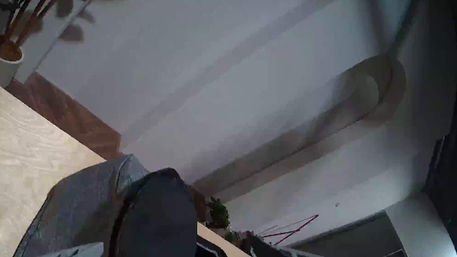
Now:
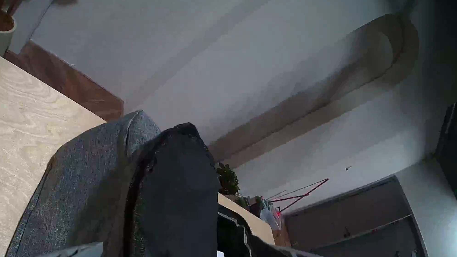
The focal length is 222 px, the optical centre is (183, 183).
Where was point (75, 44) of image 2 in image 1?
[78, 79]
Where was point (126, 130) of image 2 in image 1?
[118, 171]
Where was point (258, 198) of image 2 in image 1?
[249, 233]
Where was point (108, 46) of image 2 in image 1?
[109, 84]
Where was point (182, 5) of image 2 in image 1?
[179, 50]
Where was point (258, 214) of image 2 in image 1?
[247, 248]
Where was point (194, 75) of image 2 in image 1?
[188, 114]
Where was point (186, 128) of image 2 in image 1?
[167, 172]
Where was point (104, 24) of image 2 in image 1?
[107, 63]
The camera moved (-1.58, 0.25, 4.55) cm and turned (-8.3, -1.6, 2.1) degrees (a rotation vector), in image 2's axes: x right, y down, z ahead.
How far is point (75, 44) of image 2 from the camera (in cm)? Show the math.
In image 1: (78, 79)
Lens distortion: too large to triangulate
Depth by eye: about 132.4 cm
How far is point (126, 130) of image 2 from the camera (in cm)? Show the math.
In image 1: (118, 171)
Lens distortion: small
With the camera's turn undone = (118, 171) rotated by (8.3, 1.6, -2.1) degrees = (123, 141)
Shift in y = 141 - 130 = 11 px
Pixels from centre = 141 - 183 = -42 px
Depth = (focal length * move down - pixels from centre * move ahead) / shift = (222 * 0.25 - (-42) * 4.55) / 11 = (55.5 - (-191.1)) / 11 = 246.6 / 11 = 22.4 cm
